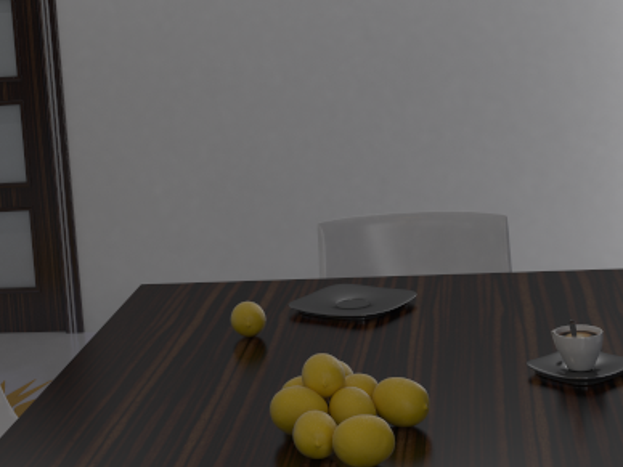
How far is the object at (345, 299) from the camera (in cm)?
300.4
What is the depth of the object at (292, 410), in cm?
224.2
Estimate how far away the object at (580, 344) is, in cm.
245.5
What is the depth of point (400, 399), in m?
2.213
